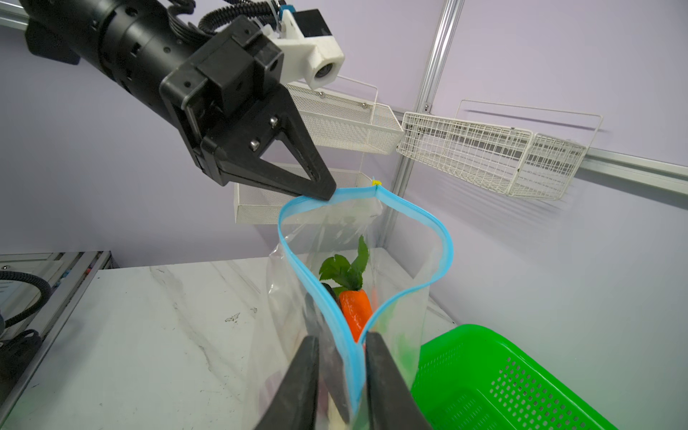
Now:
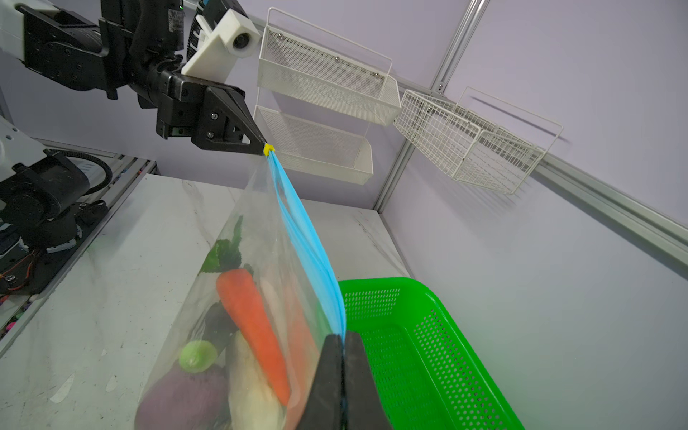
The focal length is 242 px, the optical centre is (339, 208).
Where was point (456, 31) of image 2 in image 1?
[430, 53]
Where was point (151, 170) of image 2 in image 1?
[104, 264]
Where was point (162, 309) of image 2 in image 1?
out of view
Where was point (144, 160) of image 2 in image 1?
[94, 253]
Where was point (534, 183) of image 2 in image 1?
[576, 181]
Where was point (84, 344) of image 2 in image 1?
out of view
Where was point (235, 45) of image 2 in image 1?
moved
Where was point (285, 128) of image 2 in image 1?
hidden
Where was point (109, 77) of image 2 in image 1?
moved
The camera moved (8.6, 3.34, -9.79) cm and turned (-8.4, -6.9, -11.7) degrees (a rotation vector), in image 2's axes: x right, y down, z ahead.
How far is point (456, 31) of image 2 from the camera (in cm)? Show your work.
Same point in image 1: (430, 53)
Lens distortion: small, but non-square pixels can throw off triangulation
Depth by eye ≈ 64.6 cm
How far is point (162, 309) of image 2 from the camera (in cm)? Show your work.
Same point in image 1: out of view, so can't triangulate
Depth by eye ≈ 40.1 cm
